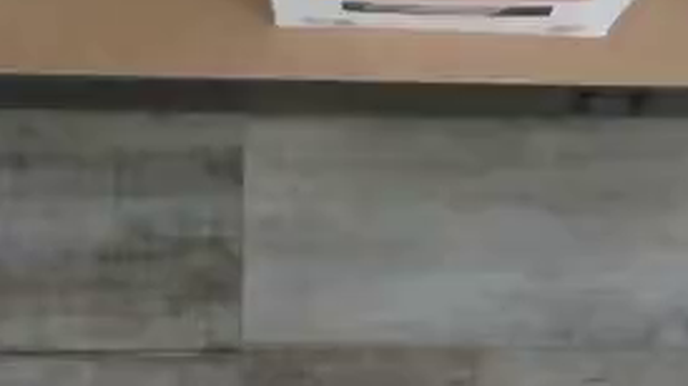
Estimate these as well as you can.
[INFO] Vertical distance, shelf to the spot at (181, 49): 0.0 centimeters
